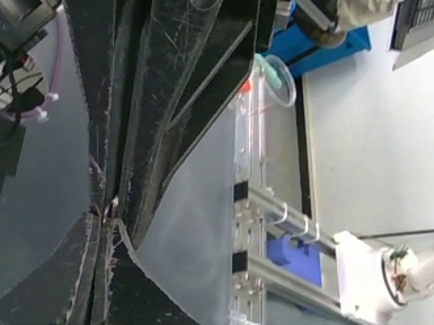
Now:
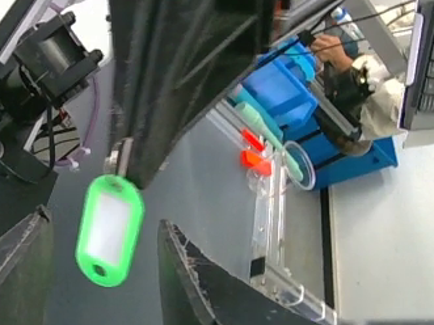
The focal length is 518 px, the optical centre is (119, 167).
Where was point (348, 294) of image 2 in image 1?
[322, 181]
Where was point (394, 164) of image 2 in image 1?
[367, 48]
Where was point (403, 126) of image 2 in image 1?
[394, 46]
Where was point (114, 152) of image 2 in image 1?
moved
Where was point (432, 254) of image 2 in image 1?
[403, 137]
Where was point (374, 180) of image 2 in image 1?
[347, 64]
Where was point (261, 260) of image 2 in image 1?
[244, 184]
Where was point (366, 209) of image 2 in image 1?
[339, 95]
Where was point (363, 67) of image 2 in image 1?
out of view
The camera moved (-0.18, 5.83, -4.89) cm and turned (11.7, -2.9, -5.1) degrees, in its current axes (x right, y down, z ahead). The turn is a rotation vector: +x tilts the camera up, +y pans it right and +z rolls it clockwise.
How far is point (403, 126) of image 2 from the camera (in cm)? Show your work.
Match in image 1: (394, 46)
Lens distortion: small
Without the rotation = (394, 46) rotated by (-11.7, 2.9, 5.1) degrees = (427, 178)
Shift in y = 178 − 126 = 52 px
Pixels from centre = 178 − 167 = 11 px
Depth = (focal length × move down − pixels from centre × move ahead) ÷ shift = (518 × 5.83 − 11 × (-4.89)) ÷ 52 = (3019.94 − (-53.79)) ÷ 52 = 3073.73 ÷ 52 = 59.1 cm
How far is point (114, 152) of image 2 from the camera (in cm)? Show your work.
Match in image 1: it moved, so can't triangulate
Depth by eye ≈ 18.4 cm
